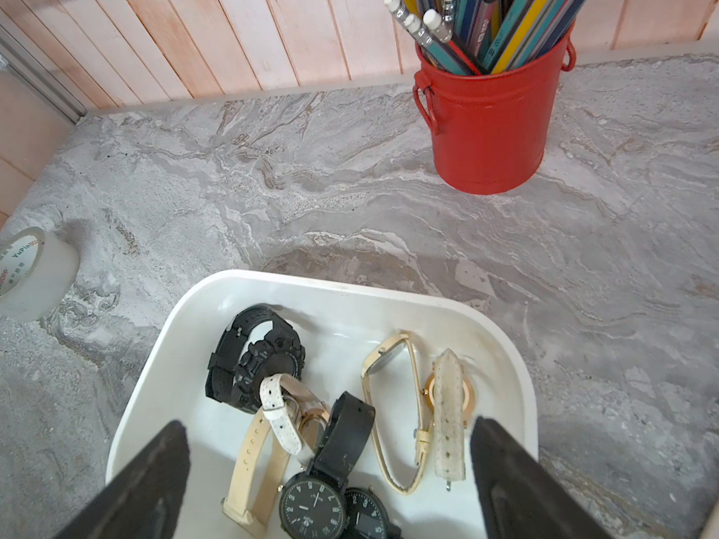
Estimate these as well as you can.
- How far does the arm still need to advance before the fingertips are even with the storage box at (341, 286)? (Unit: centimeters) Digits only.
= 14.0
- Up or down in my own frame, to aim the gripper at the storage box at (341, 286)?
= down
